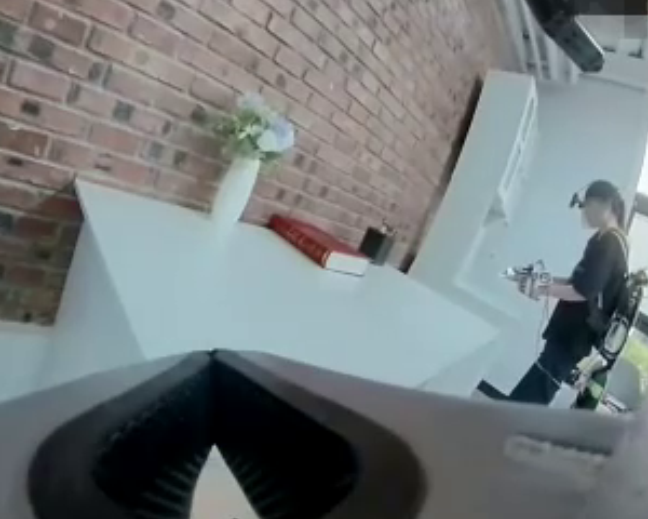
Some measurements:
| the brick wall at (150, 16) range from camera (centimeters) | 47.6 |
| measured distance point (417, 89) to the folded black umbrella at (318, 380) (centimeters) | Not in view. |
| white counter pixel | (258, 288) |
